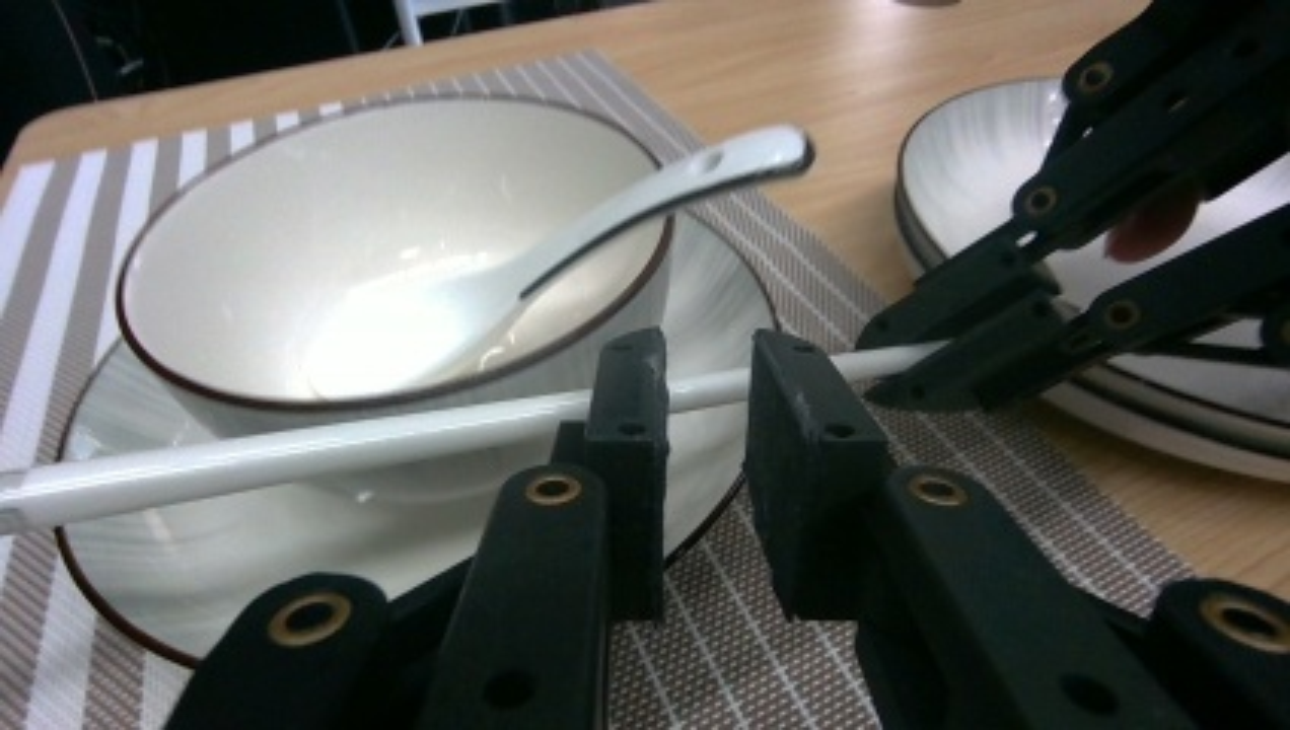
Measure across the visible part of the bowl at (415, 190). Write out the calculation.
Actual size ≈ 10.9 cm
Opposite edges: (118, 298), (669, 220)
Size in the image = √((669 - 118)² + (298 - 220)²) = 556 px
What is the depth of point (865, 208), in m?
0.271
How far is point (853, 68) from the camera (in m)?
0.373
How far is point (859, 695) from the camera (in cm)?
13.9
